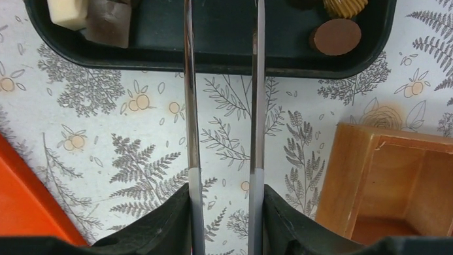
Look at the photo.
Q: To extend this photo's scene beyond the fern-printed table covering at (91, 122), continuing away from the gripper, should I add canvas on the right or left edge?
(A) right
(B) left
A: B
Q: A hand reaching in from which edge of the photo is less likely to knock the wooden divided crate at (413, 184), left or right?
(A) right
(B) left
A: B
Q: For a grab at the centre of this view, which way should the robot correct to get the wooden divided crate at (413, 184), left or right?
(A) right
(B) left
A: A
